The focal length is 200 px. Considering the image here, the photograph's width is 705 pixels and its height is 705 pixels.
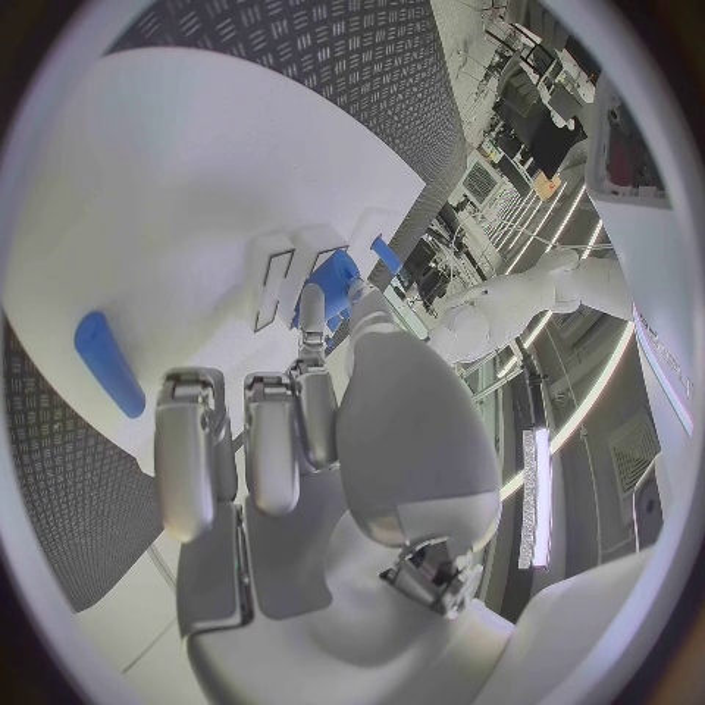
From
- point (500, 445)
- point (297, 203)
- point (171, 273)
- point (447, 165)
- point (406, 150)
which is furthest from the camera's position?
point (500, 445)

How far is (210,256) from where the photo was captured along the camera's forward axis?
77 mm

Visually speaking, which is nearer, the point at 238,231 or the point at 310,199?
the point at 238,231

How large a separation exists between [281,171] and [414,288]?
184.6 centimetres

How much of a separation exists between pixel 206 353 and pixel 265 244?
0.073 meters

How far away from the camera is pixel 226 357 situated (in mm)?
144

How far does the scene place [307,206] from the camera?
110mm

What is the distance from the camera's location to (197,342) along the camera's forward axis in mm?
104

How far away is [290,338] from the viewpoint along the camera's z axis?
0.237 metres

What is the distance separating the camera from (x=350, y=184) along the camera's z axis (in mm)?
126

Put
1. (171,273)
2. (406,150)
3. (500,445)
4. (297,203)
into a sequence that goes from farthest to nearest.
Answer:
(500,445)
(406,150)
(297,203)
(171,273)

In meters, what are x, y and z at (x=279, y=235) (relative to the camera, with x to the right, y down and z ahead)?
(-0.039, -0.055, 0.106)

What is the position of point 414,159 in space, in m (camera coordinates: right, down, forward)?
(0.077, -0.172, 0.175)

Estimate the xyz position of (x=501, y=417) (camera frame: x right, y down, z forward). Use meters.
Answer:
(1.854, 0.633, 1.901)

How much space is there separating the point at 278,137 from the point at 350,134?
52 mm

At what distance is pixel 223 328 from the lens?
119 mm

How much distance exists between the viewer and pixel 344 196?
0.131 m

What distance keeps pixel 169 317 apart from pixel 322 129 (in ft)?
0.352

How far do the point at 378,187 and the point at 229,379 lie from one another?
0.655ft

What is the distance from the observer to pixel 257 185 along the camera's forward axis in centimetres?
7.4

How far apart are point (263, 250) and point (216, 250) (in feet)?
0.083

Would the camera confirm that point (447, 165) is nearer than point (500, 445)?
Yes
